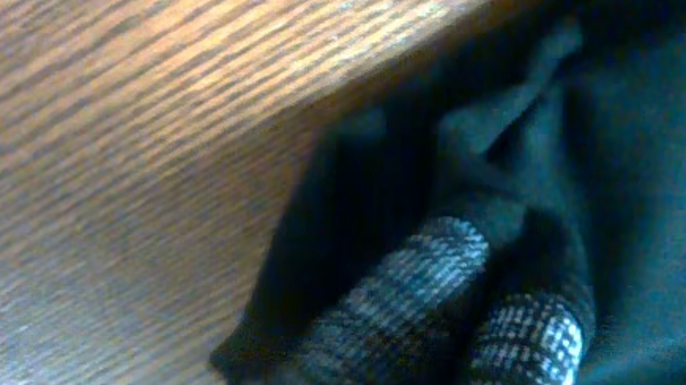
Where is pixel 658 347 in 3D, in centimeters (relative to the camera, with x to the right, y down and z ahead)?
(6.1, 3.0, 9.9)

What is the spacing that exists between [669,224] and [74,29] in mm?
106

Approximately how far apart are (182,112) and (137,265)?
2.8 cm

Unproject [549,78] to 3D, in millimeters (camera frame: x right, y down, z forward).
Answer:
(35, -19, 88)

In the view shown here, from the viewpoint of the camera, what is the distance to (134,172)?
85 millimetres

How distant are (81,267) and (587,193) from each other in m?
0.090

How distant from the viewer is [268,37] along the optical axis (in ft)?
0.272

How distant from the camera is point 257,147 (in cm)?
8.7

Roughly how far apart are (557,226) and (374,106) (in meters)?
0.037

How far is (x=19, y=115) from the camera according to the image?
80 millimetres

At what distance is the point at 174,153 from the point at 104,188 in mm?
13

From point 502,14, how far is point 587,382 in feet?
0.237

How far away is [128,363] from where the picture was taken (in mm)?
92

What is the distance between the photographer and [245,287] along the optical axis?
9.2 centimetres

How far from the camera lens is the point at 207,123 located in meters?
0.085

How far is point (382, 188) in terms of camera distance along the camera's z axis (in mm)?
88

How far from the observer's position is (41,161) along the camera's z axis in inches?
3.23

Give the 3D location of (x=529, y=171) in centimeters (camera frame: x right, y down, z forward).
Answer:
(3.2, -0.4, 8.8)
